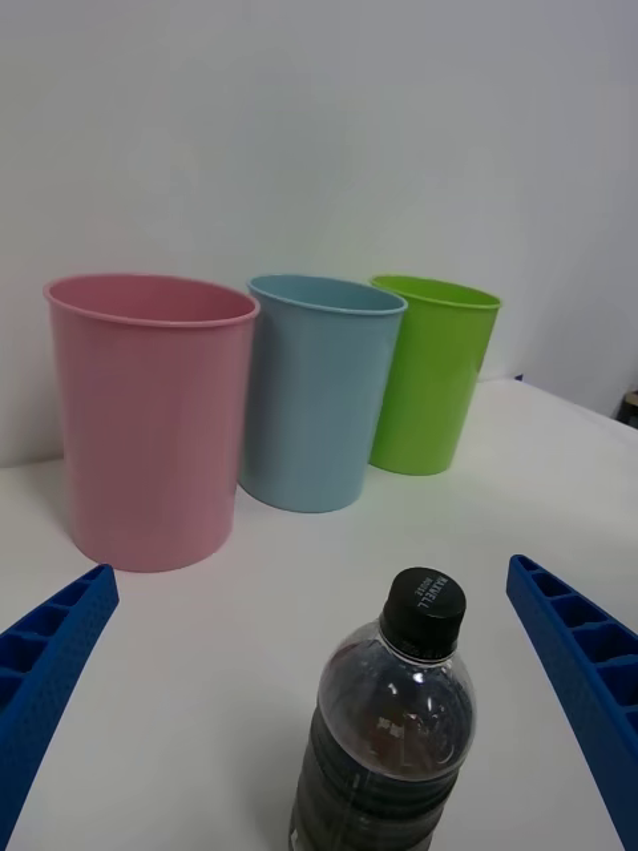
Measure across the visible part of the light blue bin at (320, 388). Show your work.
Physical size ≈ 26.6 cm
Opposite edges: (317, 512), (328, 278)
Size in the image = sqrt((328 - 317)^2 + (512 - 278)^2) = 234 px
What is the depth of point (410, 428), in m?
0.651
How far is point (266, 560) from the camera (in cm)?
49.3
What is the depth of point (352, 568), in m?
0.498
